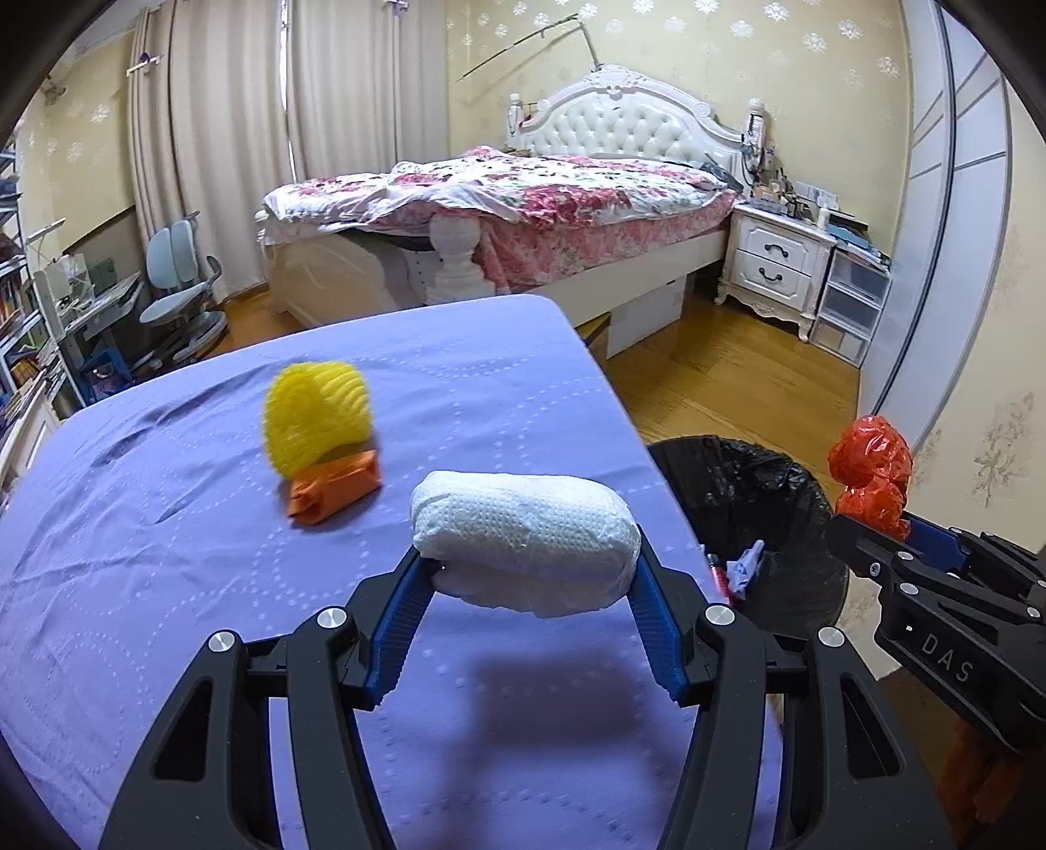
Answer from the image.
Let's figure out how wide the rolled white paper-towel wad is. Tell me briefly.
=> Close to 5.7 cm.
